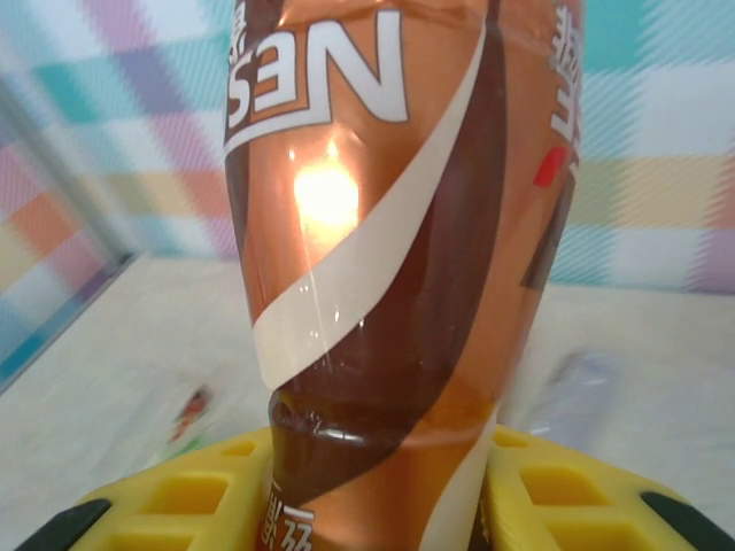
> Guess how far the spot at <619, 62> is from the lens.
40.0 centimeters.
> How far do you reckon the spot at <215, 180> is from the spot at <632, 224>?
56.2 centimeters.
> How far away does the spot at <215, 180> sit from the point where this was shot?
68.2 centimeters.
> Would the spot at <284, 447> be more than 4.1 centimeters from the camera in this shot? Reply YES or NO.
YES.
